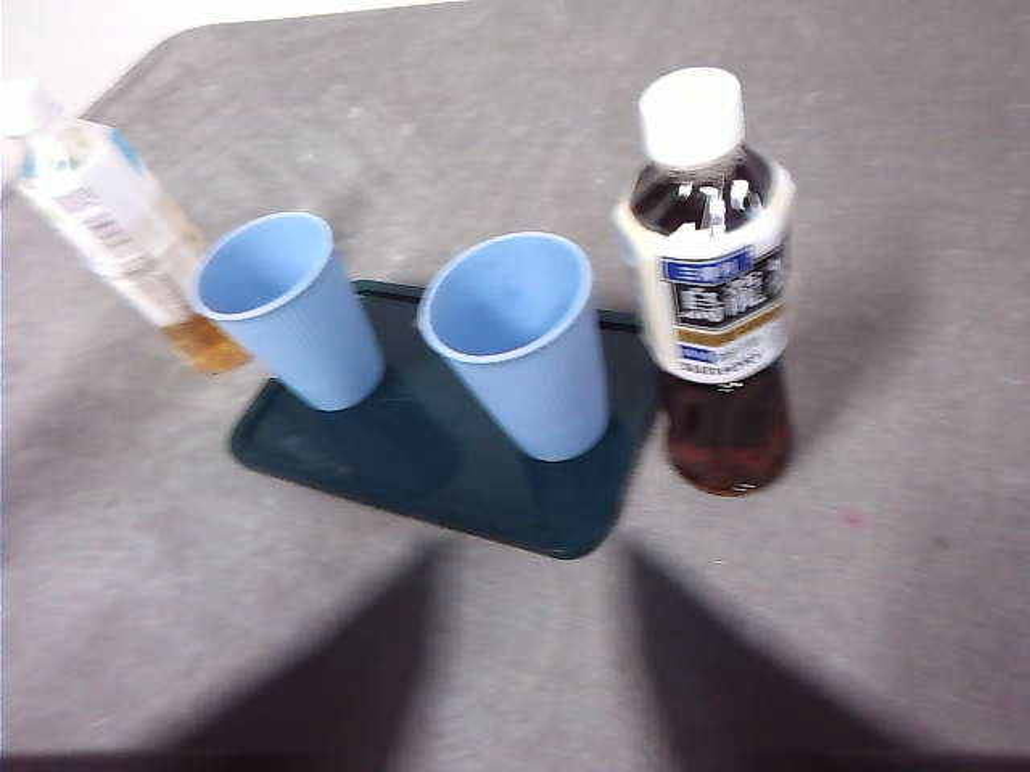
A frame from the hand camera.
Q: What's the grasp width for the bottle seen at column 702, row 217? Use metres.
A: Around 0.052 metres.
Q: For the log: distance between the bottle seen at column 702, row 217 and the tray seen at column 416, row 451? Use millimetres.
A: Around 237 millimetres.
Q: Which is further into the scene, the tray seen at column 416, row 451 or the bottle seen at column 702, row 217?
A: The tray.
